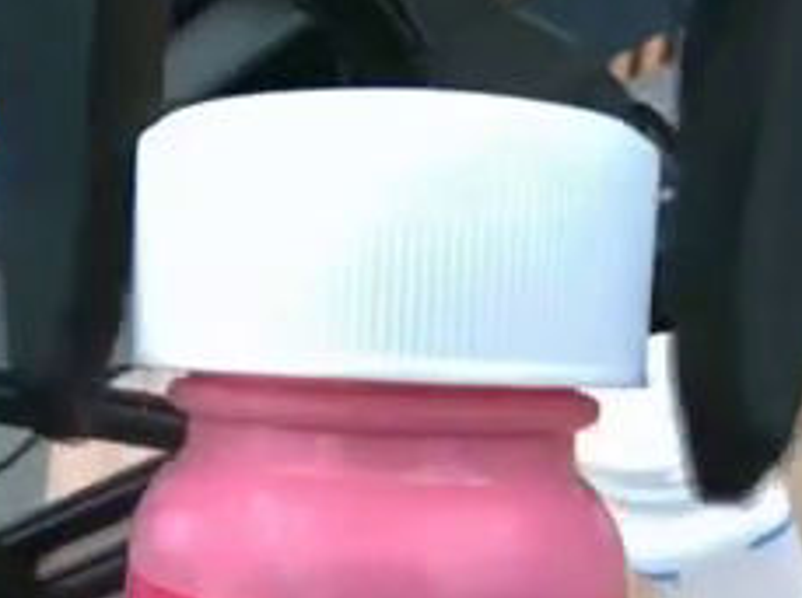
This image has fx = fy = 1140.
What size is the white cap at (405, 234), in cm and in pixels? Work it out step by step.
Real size ≈ 3.7 cm
Edge pixels: (133, 225), (651, 244)
Apparent size = sqrt((651 - 133)^2 + (244 - 225)^2) = 518 px
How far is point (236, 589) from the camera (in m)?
0.075
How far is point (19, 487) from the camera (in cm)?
73.5
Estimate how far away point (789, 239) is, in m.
0.084
